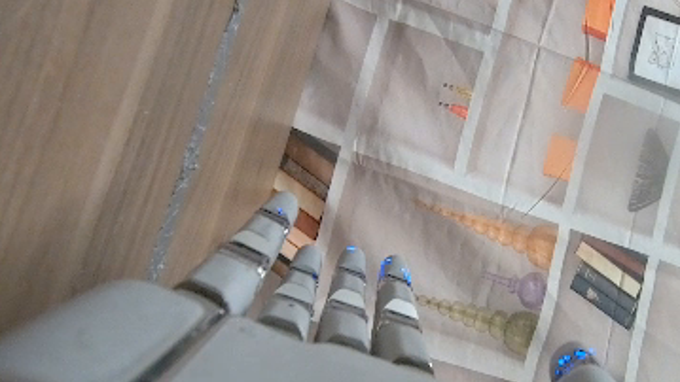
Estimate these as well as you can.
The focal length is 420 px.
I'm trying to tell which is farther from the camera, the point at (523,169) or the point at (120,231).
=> The point at (523,169).
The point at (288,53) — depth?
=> 17.9 in.
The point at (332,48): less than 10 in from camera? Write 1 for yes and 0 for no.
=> 0
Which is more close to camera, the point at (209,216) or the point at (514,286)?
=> The point at (209,216).
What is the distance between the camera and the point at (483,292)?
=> 20.9 in.
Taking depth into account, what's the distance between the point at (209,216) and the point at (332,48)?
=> 12.1 in.
